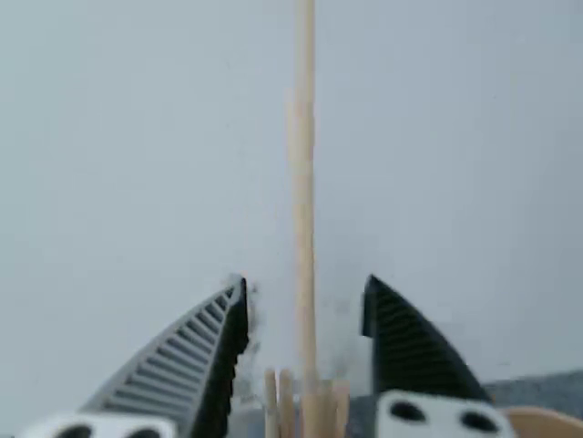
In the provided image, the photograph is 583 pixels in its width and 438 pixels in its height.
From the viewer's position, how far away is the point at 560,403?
31.4 centimetres

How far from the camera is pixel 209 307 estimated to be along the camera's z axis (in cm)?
10.6

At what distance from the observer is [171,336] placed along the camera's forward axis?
96 millimetres

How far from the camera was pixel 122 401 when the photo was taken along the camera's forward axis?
0.257 feet

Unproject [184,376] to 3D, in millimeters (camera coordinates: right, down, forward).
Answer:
(-20, 33, 85)

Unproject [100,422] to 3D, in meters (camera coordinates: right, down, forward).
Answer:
(-0.031, 0.035, 0.070)

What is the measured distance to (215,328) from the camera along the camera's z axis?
99mm

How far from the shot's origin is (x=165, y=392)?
8.1 centimetres

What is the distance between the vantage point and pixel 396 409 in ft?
0.236

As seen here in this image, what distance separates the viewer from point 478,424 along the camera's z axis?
0.069m

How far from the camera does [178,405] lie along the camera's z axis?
7.7cm
